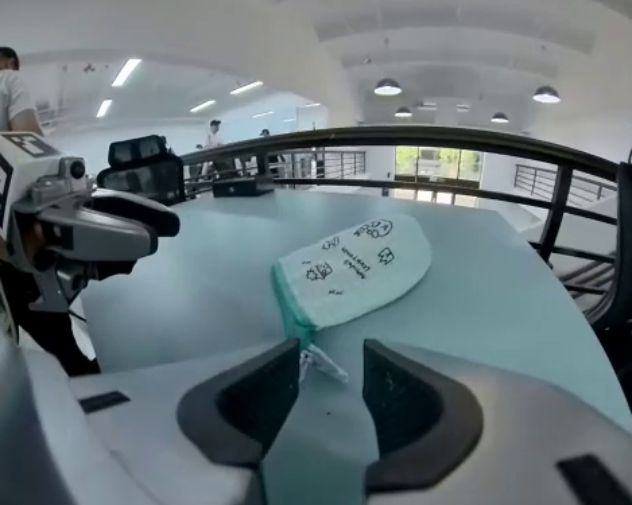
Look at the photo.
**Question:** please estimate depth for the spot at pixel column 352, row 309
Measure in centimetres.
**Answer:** 19.2 cm.

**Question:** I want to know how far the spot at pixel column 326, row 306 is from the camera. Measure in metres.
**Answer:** 0.198 m.

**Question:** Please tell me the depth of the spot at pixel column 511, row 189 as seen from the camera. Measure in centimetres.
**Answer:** 459.9 cm.

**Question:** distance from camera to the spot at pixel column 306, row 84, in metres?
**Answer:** 3.849 m.

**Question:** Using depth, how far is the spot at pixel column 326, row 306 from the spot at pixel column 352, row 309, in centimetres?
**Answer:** 2.5 cm.

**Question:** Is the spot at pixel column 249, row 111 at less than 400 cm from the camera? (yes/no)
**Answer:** No.

